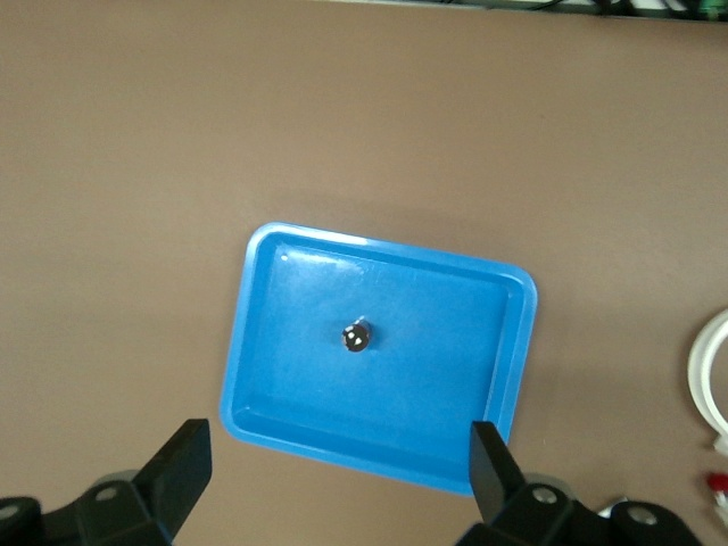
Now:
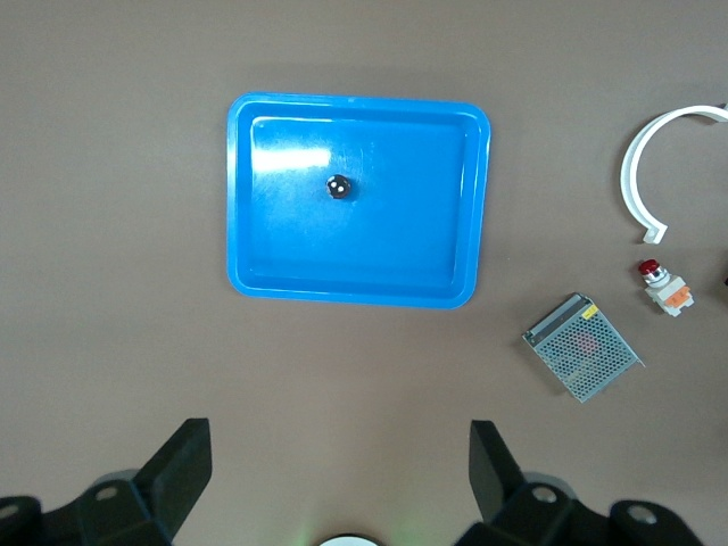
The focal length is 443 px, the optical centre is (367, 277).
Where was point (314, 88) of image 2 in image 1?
[347, 223]
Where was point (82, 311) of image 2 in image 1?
[57, 421]
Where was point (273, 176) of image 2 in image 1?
[287, 310]
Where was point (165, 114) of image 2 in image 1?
[186, 228]
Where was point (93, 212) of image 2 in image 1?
[92, 317]
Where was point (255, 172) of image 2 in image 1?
[269, 302]
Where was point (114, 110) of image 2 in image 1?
[135, 218]
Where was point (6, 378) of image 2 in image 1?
out of view
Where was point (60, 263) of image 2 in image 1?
[46, 366]
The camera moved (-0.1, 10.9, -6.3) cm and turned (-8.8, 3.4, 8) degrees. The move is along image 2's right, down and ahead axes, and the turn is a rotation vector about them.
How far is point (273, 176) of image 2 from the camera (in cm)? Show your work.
Same point in image 1: (287, 310)
Lens distortion: small
With the camera's turn undone = (287, 310) rotated by (8.8, -3.4, -8) degrees = (260, 255)
Parallax in y = 255 - 176 = 79 px
Pixels from centre = 255 - 277 = -22 px
Depth = (focal length * move down - pixels from centre * move ahead) / parallax = (443 * 10.9 - (-22) * (-6.3)) / 79 = (4828.7 - 138.6) / 79 = 4690.1 / 79 = 59.4 cm
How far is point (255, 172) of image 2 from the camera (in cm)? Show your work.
Same point in image 1: (269, 302)
Lens distortion: small
With the camera's turn undone = (269, 302) rotated by (8.8, -3.4, -8) degrees = (241, 249)
Parallax in y = 249 - 172 = 77 px
Pixels from centre = 249 - 277 = -28 px
Depth = (focal length * move down - pixels from centre * move ahead) / parallax = (443 * 10.9 - (-28) * (-6.3)) / 77 = (4828.7 - 176.4) / 77 = 4652.3 / 77 = 60.4 cm
